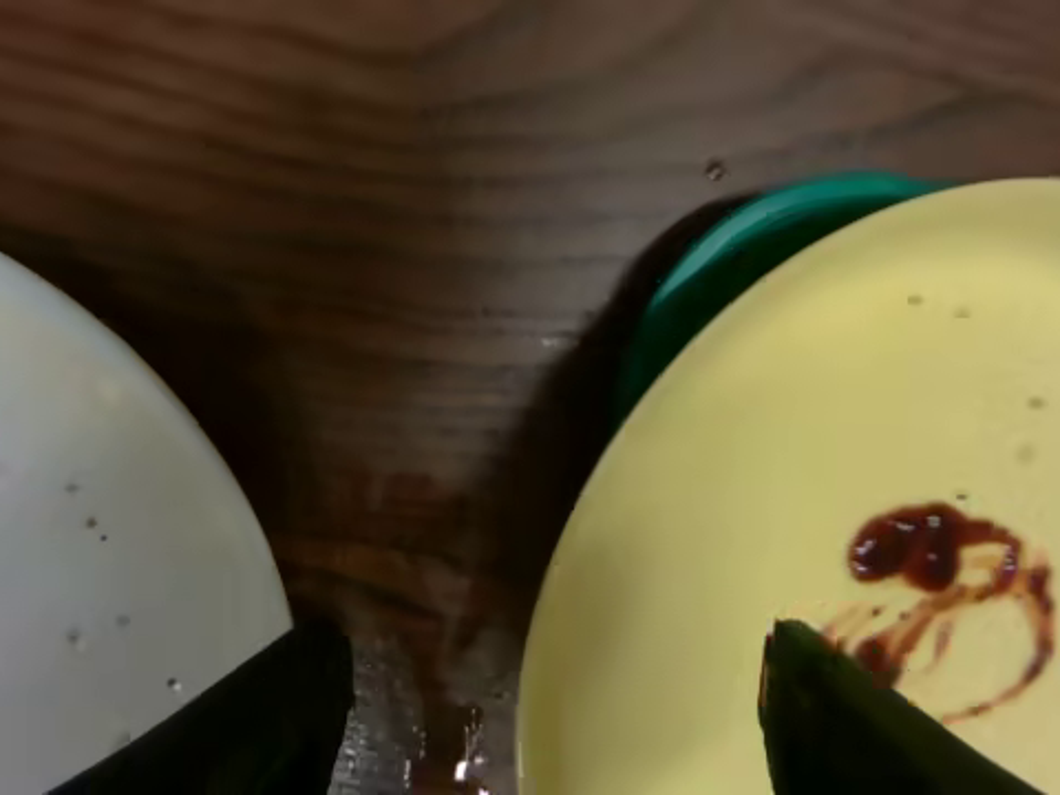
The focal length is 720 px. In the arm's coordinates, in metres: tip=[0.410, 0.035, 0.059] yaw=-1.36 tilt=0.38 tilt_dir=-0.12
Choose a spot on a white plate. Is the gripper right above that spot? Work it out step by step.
White plate: at (27, 509)
Spot straight below the gripper: (513, 520)
Error right in the picture ≈ -0.098 m
Error up in the picture ≈ 0.006 m
Picture right, in the arm's axes = (cos(yaw), sin(yaw)) = (cos(-1.36), sin(-1.36)) = (0.209, -0.978)
Picture up, in the arm's axes = (-sin(yaw), cos(yaw)) = (0.978, 0.209)
Move = error right × picture right + error up × picture up = -0.098 × (0.209, -0.978) + 0.006 × (0.978, 0.209) = (-0.015, 0.097) m
Goal = tip + move = (0.410, 0.035) + (-0.015, 0.097) = (0.395, 0.132) m
Distance to move = √((-0.015)² + 0.097²) = 0.098 m
Lined up (within 0.02 m)? 0.098 ≥ 0.02, so no
